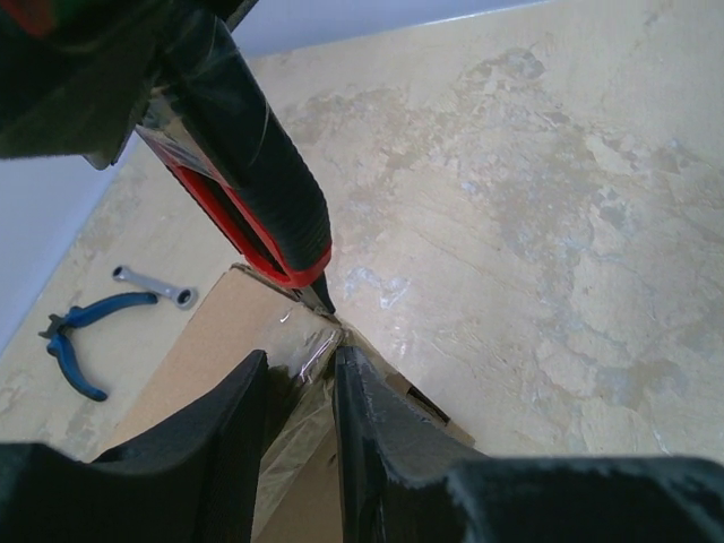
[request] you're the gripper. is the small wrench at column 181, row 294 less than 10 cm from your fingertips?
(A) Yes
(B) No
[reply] B
